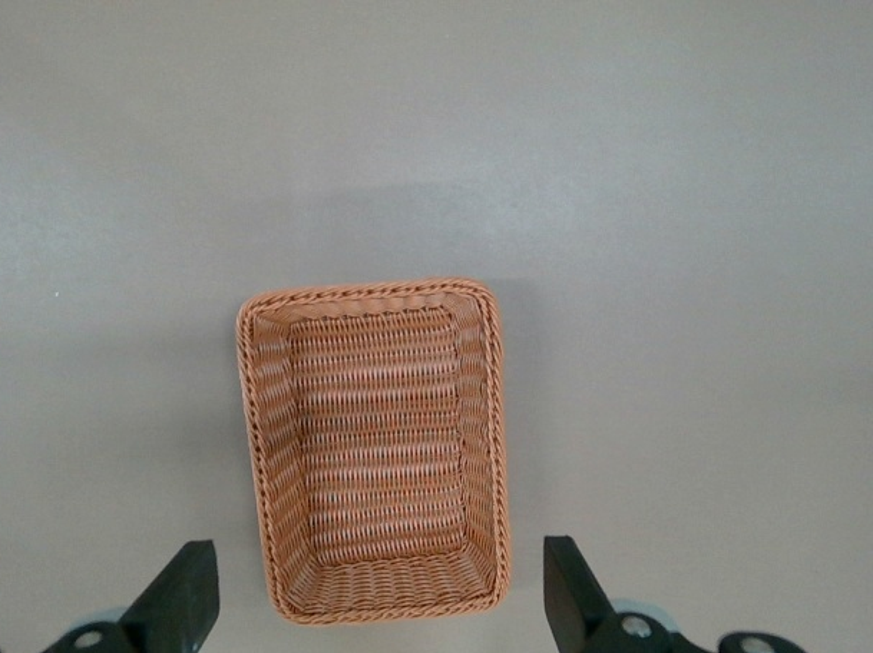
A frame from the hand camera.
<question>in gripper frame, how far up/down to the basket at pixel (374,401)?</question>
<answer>Down 4.6 centimetres.</answer>
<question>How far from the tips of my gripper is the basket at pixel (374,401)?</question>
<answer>41.6 centimetres.</answer>
